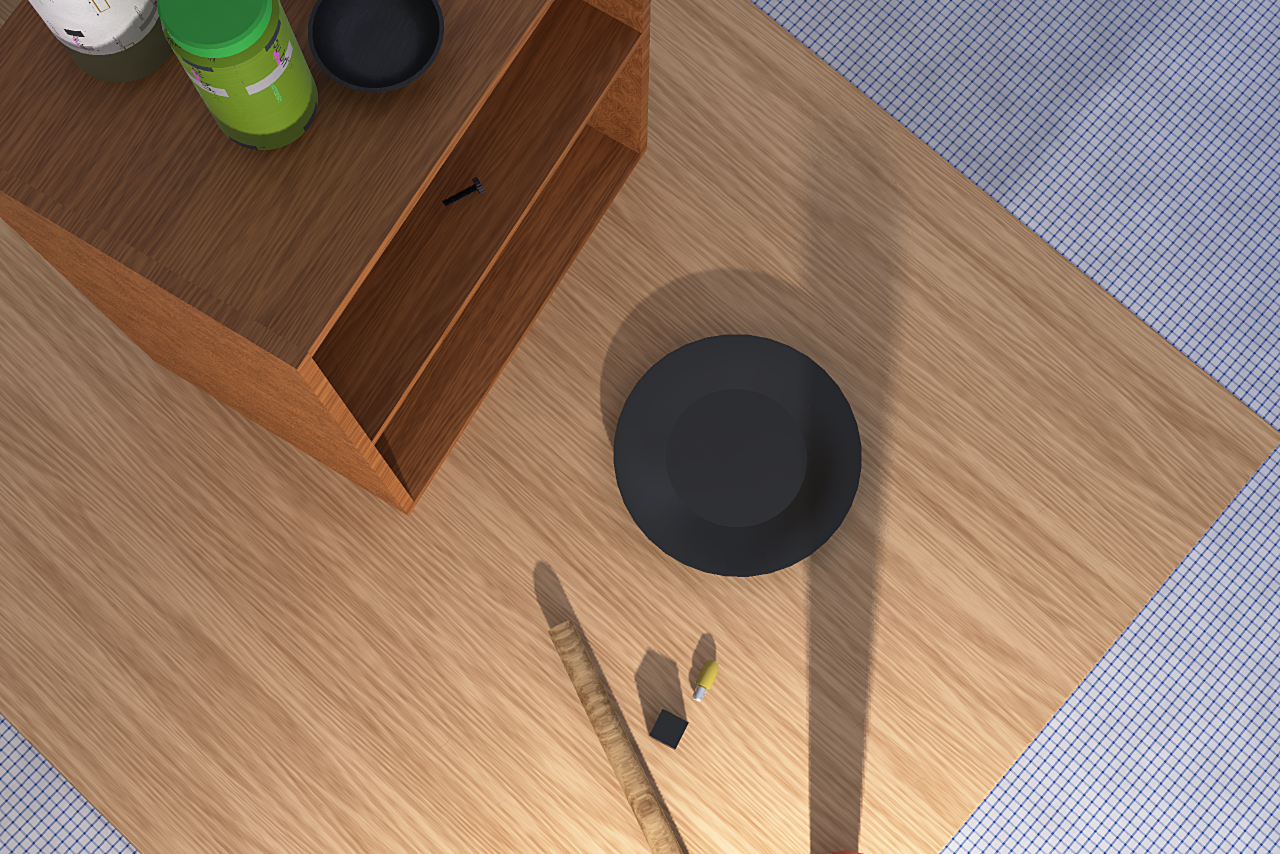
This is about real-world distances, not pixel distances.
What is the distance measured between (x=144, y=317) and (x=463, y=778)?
518 millimetres

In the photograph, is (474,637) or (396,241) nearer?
(396,241)

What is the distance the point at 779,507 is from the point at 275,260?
648 millimetres

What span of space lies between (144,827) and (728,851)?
0.534 metres

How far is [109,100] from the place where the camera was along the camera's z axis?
3.479ft

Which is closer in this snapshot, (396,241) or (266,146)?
(266,146)

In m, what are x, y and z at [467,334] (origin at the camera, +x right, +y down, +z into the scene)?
(-0.168, -0.090, 1.564)

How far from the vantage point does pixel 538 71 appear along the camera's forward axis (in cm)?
134.8

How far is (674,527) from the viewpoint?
152.2 cm

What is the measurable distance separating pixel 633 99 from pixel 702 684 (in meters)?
0.547

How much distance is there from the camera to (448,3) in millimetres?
1078

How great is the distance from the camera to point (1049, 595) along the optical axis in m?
1.522

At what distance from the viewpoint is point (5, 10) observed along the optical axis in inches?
65.13

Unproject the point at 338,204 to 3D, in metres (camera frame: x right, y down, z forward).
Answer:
(-0.196, -0.145, 1.045)

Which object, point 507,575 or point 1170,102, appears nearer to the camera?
point 507,575

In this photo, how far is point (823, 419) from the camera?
5.076 ft

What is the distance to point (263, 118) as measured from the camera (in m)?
1.002
